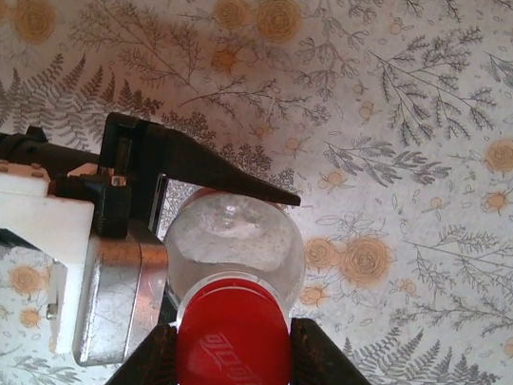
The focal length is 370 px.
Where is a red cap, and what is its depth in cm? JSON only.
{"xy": [233, 340], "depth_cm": 8.5}
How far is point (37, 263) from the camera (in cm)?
35.6
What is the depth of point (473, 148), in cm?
30.7
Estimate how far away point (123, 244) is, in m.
0.12
